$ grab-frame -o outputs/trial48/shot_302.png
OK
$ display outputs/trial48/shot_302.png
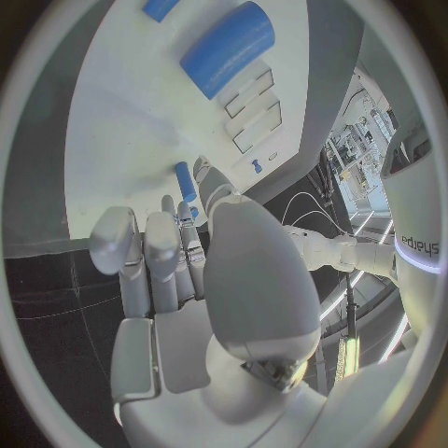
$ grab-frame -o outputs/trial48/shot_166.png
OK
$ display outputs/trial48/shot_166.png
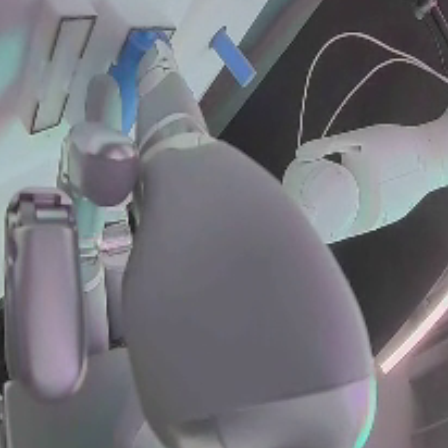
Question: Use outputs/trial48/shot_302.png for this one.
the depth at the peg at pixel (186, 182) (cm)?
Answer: ~13.4 cm.

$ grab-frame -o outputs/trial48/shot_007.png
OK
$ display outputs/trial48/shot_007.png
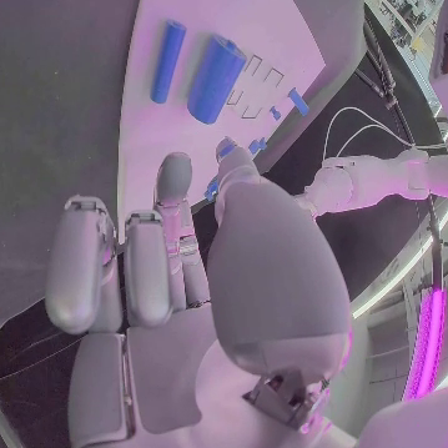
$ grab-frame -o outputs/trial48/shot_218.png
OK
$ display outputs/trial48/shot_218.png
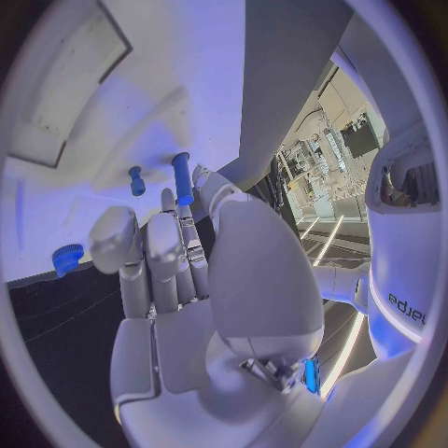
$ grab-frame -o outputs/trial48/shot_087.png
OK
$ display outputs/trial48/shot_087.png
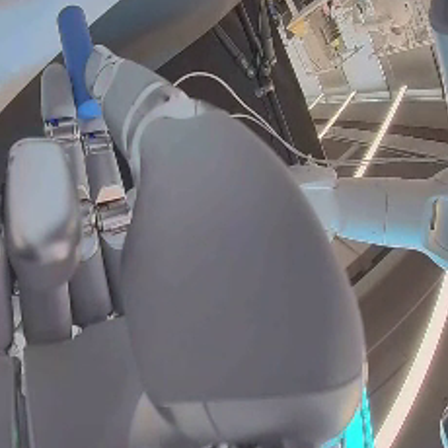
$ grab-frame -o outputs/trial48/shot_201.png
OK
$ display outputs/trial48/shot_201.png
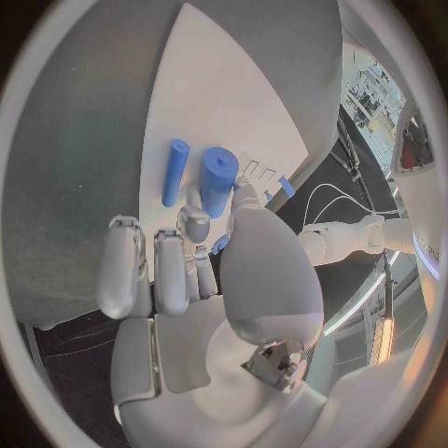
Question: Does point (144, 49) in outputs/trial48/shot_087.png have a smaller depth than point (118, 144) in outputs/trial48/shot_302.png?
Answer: No.

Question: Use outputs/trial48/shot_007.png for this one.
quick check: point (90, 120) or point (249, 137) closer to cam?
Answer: Point (90, 120).

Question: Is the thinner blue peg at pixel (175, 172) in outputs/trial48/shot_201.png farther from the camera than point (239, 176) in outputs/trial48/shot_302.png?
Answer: No.

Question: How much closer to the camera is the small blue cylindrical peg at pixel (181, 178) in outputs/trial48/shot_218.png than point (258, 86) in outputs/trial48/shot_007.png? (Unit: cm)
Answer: 5.2 cm.

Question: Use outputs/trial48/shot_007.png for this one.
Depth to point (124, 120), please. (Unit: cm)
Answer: ~11.2 cm.

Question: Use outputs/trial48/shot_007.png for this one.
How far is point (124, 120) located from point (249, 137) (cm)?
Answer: ~25.6 cm.

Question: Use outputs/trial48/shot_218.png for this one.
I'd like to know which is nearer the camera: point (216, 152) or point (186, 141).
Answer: Point (186, 141).

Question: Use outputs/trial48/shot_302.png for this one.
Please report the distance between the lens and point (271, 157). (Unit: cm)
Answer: ~24.0 cm.

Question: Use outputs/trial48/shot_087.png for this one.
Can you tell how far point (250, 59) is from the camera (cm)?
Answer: ~64.1 cm.

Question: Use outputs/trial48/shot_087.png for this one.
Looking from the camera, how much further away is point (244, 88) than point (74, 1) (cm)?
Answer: ~52.3 cm.

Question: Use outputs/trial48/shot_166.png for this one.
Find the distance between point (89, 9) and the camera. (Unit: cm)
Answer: ~9.3 cm.

